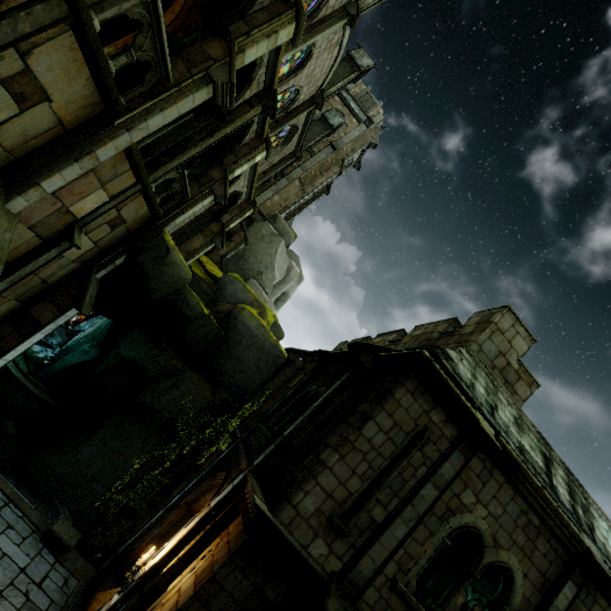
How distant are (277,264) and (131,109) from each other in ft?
73.6

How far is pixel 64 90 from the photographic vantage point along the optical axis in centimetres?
753

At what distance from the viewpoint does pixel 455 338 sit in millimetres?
10620

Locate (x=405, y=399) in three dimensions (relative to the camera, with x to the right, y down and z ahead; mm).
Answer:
(2057, 1923, 7380)

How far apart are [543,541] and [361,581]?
413cm

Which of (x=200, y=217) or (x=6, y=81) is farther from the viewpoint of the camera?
(x=200, y=217)

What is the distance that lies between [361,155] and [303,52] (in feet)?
63.9

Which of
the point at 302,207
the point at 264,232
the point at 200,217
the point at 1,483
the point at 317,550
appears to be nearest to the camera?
the point at 317,550

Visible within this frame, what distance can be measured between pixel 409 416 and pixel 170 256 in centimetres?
1091

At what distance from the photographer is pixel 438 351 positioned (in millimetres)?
7740

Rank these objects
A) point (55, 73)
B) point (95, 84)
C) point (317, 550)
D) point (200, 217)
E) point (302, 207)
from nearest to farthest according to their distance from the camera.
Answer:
point (317, 550) < point (55, 73) < point (95, 84) < point (200, 217) < point (302, 207)

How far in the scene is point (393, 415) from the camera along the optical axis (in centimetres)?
726

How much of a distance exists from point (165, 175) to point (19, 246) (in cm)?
464

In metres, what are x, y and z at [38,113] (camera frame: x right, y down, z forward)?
(-5.06, -3.63, 7.55)

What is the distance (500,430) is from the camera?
7.75 meters

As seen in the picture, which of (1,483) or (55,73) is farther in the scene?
(1,483)

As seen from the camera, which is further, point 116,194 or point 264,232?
point 264,232

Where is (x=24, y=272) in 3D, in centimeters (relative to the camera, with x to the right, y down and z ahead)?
(-792, -89, 1093)

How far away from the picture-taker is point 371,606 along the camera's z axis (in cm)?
642

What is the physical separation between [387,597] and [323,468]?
8.68ft

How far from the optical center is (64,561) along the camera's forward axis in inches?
403

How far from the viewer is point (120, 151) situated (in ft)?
33.2

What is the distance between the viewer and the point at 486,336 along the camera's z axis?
31.8 ft
